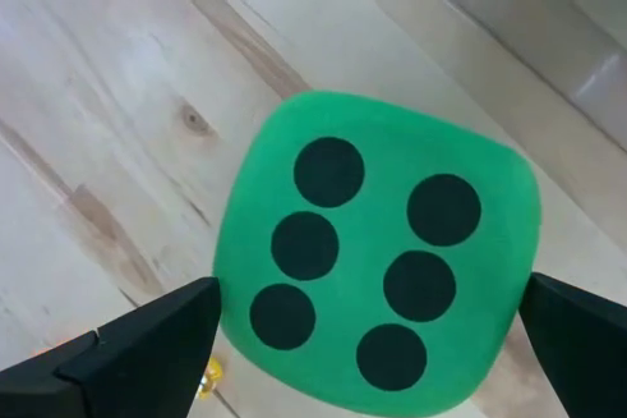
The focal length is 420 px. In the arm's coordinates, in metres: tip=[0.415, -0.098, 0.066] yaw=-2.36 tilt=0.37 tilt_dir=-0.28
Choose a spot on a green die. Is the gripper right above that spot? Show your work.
Green die: at (374, 256)
Going straight down, the gripper lands at: (378, 300)
Error right in the picture ~ 0.000 m
Error up in the picture ~ 0.013 m
Picture right, in the arm's axes = (cos(yaw), sin(yaw)) = (cos(-2.36), sin(-2.36)) = (-0.710, -0.704)
Picture up, in the arm's axes = (-sin(yaw), cos(yaw)) = (0.704, -0.710)
Move = error right * picture right + error up * picture up = 0.000 * (-0.710, -0.704) + 0.013 * (0.704, -0.710) = (0.009, -0.009) m
New position = tip + move = (0.415, -0.098) + (0.009, -0.009) = (0.424, -0.107) m
Distance to move = sqrt(0.009**2 + (-0.009)**2) = 0.013 m
Lined up (within 0.02 m)? 0.013 < 0.02, so yes
